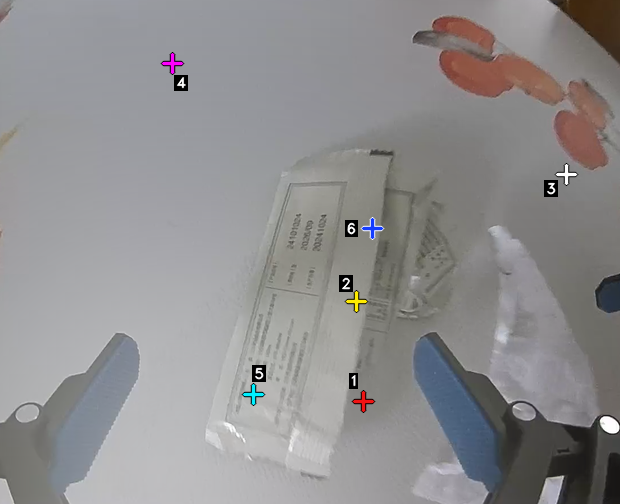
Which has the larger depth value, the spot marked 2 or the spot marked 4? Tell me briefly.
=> I'd go with the spot marked 4.
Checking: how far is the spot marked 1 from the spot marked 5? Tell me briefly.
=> Best guess: 1.7 inches.
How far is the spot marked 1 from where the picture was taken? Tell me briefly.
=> I'd estimate 5.0 inches.
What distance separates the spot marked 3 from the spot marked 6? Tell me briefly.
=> I get 6.0 inches.
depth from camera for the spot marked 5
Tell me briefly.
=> About 4.9 inches from the camera.
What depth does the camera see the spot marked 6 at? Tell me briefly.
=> I'd say 5.1 inches.
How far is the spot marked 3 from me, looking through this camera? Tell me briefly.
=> Close to 6.9 inches.
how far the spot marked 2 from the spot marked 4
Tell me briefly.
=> Roughly 7.2 inches in a straight line.
